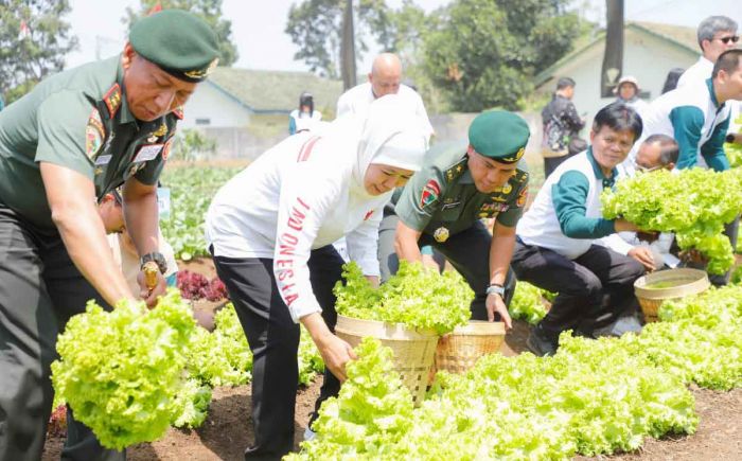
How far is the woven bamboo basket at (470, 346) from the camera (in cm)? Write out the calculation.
Opposite edges: (434, 366), (505, 326)
Physical size: about 46.1 cm
Size in the image = sqrt((505 - 434)^2 + (366 - 326)^2) = 81 px
Focal length: about 780 px
Distance = focal length * physical size / size in the image = 780 * 46.1 / 81 = 443.9 cm
